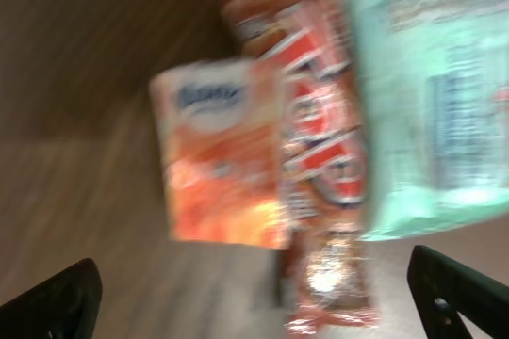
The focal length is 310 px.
- If things can only be pushed rightward in the camera's view, which of the mint-green packet at [446, 104] or the red wrapper at [325, 161] should be pushed to widen the gap between them?
- the mint-green packet
- With scissors working down from the picture's top, which of the mint-green packet at [446, 104] or the red wrapper at [325, 161] do they reach first?
- the mint-green packet
- Which side of the red wrapper at [325, 161], right or left from the camera's view, is farther from the orange pack at [221, 150] for a hand to reach in?
- right
- In a copy of this image mirrored left-to-right, is the mint-green packet at [446, 104] to the left or right of the orange pack at [221, 150]?
- left
